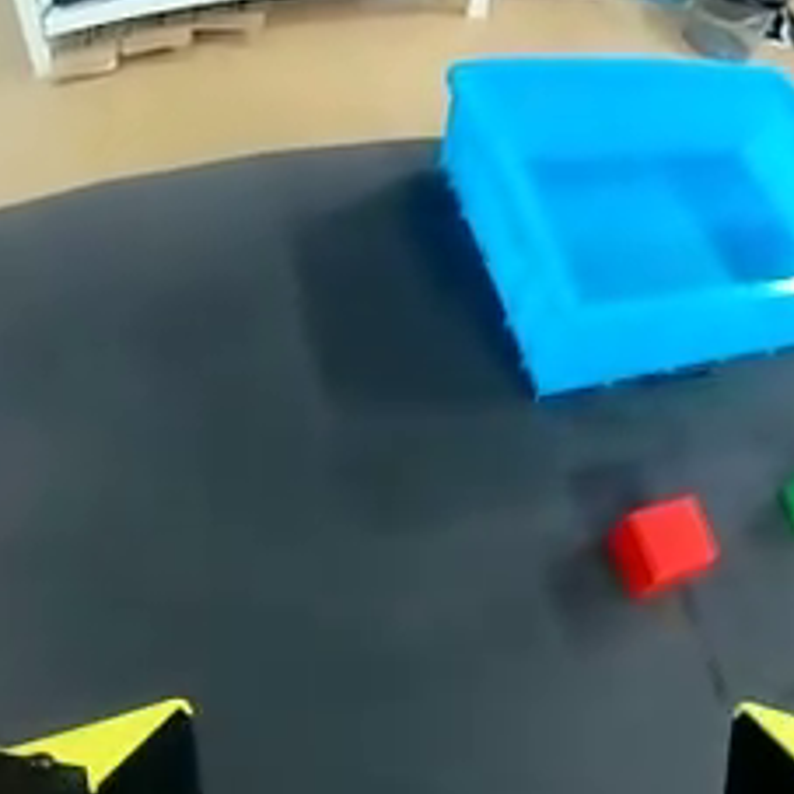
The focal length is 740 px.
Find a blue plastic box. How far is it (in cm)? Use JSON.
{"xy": [673, 218], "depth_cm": 40.2}
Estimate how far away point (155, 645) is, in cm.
25.9
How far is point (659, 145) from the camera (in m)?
0.42
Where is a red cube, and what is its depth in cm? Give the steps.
Location: (662, 543)
Endpoints: (643, 508), (680, 583)
Span in the image = √((680 - 643)² + (583 - 508)²) = 84 px
True span ≈ 3.4 cm
Depth = focal length × true span / span in the image = 740 × 3.4 / 84 = 30.0 cm
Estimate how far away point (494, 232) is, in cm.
33.4
